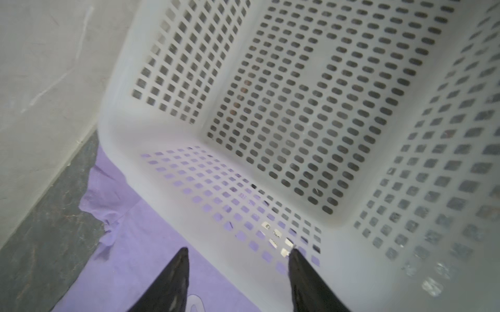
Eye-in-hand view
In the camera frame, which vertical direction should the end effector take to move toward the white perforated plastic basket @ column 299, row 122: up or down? up
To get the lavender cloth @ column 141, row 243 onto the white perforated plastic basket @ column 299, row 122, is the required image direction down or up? up
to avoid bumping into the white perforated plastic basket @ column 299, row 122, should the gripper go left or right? left
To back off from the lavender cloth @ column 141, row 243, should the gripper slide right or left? right
